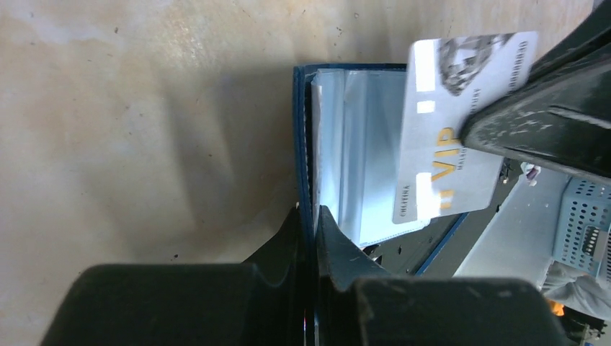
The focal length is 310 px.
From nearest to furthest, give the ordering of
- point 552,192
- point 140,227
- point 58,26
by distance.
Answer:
1. point 58,26
2. point 140,227
3. point 552,192

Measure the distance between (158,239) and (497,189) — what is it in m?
0.350

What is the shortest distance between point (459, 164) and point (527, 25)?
271 millimetres

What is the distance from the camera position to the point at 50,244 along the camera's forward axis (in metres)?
0.090

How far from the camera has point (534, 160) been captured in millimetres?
140

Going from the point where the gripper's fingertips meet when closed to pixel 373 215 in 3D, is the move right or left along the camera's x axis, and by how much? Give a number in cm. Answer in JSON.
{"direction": "right", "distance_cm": 3.7}

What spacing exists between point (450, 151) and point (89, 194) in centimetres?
14.0

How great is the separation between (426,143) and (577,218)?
0.721m

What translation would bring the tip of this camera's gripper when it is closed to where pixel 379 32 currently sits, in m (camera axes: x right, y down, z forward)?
(0.037, -0.094, 0.017)

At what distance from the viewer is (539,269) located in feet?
2.172

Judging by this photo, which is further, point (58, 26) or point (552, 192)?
point (552, 192)

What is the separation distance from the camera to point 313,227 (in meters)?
0.107

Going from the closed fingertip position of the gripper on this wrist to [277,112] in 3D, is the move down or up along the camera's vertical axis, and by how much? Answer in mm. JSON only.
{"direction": "up", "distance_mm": 45}

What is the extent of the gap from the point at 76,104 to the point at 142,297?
8.0cm

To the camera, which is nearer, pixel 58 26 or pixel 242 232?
pixel 58 26

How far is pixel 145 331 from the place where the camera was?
3.0 centimetres

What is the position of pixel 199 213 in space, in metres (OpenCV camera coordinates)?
(-0.043, 0.016, 0.119)

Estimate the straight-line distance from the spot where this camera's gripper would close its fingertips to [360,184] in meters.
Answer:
0.037

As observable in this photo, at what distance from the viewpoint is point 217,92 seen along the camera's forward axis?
0.114m

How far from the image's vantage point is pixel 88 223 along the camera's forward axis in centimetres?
9.5

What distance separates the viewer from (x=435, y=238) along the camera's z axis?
269mm

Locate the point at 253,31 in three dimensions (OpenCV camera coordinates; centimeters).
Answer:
(-2.2, -5.4, 11.8)

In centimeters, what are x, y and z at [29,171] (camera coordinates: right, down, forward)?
(-7.6, 0.0, 8.3)

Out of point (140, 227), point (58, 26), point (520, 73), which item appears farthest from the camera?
point (520, 73)

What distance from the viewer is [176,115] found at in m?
0.106

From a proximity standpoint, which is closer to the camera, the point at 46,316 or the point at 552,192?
the point at 46,316
